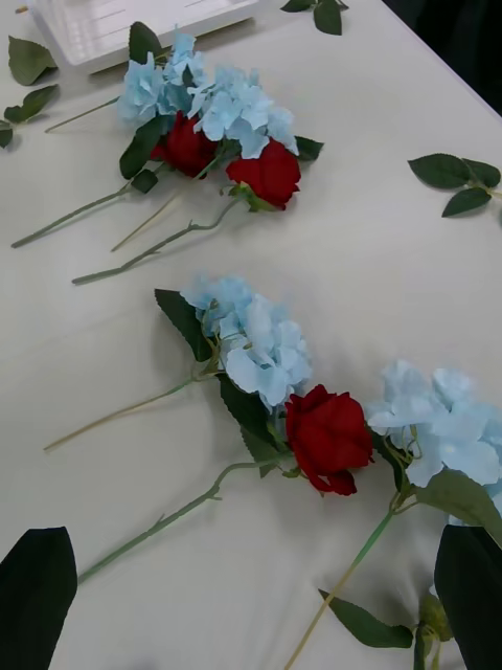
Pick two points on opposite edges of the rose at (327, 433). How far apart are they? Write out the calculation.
Physical span: about 9.3 cm
Opposite edges: (312, 389), (349, 495)
Apparent span = sqrt((349 - 312)^2 + (495 - 389)^2) = 112 px
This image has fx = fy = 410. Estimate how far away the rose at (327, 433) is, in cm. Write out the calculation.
Depth = focal length * physical span / apparent span = 410 * 9.3 / 112 = 34.0 cm
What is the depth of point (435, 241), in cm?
46.2
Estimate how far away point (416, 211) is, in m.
0.483
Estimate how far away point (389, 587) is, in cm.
33.4
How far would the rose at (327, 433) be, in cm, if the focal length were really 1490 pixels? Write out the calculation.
Depth = focal length * physical span / apparent span = 1490 * 9.3 / 112 = 123.7 cm
